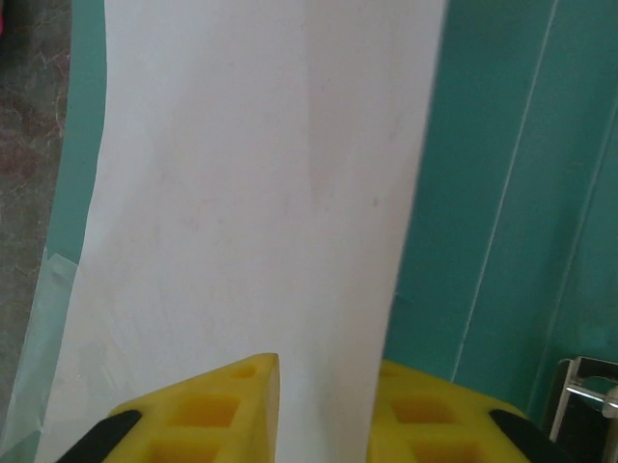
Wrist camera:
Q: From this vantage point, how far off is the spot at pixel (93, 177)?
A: Approximately 8.0 in.
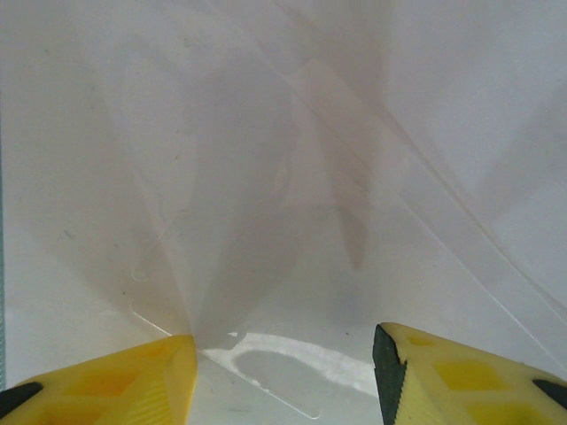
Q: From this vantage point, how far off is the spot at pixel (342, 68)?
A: Approximately 3.2 in.
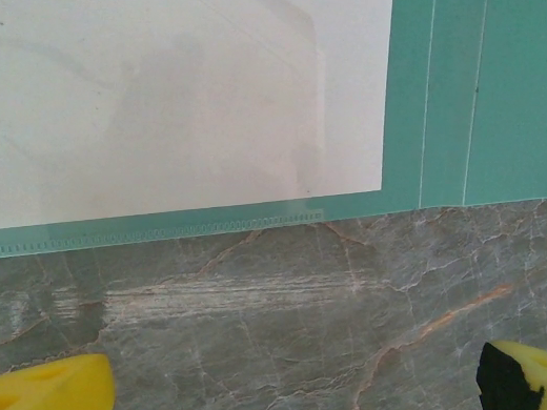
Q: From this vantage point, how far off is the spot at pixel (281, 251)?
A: Approximately 6.4 in.
